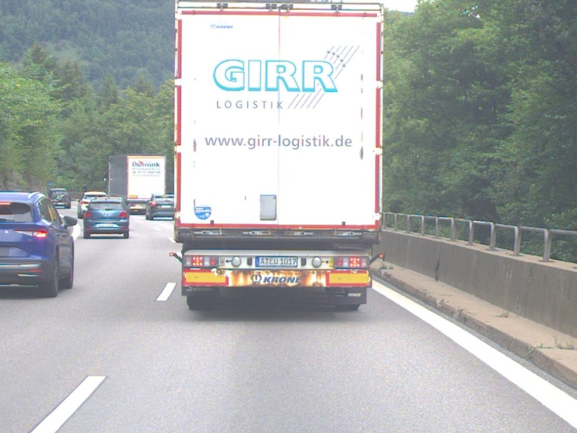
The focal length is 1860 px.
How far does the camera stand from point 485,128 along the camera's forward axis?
61.5 m

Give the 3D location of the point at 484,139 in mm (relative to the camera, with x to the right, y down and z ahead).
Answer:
(6376, -2485, 60392)

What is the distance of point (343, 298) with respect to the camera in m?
24.0

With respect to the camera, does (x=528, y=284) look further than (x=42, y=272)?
No

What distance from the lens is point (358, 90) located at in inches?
871

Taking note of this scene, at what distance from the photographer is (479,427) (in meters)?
12.8

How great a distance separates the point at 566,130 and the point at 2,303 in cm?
2454

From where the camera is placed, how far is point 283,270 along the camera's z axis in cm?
2240

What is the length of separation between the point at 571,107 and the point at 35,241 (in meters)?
24.5

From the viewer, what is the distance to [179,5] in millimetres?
21932

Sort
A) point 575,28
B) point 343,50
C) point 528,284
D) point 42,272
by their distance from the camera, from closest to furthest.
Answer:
point 343,50
point 528,284
point 42,272
point 575,28

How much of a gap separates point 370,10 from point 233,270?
3490mm

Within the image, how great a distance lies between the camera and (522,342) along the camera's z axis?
1934 centimetres

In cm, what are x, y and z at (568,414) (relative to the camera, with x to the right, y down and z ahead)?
(203, 143, 1347)

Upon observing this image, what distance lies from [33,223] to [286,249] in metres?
3.84

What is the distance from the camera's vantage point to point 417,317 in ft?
79.9

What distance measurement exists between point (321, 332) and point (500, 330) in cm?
211

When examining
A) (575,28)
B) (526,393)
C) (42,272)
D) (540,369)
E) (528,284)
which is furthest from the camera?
(575,28)

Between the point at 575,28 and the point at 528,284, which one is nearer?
the point at 528,284

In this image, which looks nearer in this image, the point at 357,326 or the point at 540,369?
the point at 540,369

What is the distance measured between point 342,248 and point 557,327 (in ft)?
9.31

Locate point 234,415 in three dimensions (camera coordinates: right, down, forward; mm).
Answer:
(-383, 1410, 13268)

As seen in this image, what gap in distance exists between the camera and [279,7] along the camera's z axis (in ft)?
73.1
